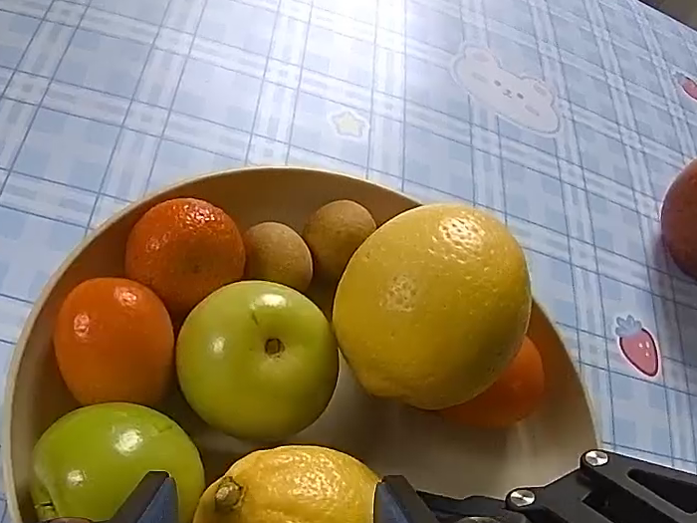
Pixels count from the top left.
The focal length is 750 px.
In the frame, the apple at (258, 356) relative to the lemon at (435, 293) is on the left.
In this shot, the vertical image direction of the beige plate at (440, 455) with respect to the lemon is down.
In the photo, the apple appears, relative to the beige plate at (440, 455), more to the left.
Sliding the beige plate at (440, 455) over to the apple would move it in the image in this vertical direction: up.
